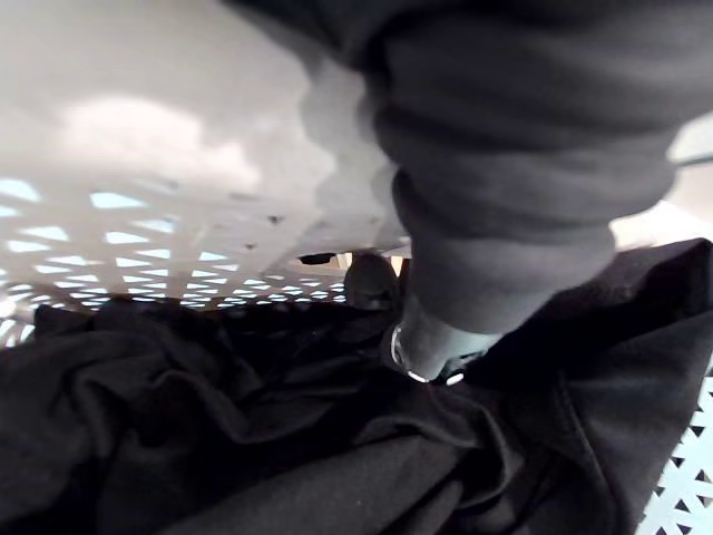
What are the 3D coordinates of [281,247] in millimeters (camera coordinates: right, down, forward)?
(-27, -10, 109)

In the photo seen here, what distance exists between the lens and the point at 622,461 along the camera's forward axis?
0.389ft

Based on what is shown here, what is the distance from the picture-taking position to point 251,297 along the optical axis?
16.3 cm

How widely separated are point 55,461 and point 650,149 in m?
0.16

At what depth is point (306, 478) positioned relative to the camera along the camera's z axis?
100 millimetres

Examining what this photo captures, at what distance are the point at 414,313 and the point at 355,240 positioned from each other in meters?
0.03

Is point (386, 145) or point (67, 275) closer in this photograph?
point (386, 145)

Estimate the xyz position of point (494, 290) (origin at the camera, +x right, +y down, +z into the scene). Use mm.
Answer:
(25, 2, 66)

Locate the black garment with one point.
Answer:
(223, 445)

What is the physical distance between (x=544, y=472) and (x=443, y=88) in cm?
14.4

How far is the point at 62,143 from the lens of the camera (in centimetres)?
5.5

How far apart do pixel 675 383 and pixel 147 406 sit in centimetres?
18.2

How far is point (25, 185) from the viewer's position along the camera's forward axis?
6.4cm

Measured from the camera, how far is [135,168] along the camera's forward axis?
0.208 ft

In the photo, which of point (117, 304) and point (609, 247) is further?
point (117, 304)

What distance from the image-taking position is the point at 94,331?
13.1 centimetres

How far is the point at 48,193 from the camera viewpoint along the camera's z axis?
0.222ft

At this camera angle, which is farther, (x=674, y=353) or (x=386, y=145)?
(x=674, y=353)
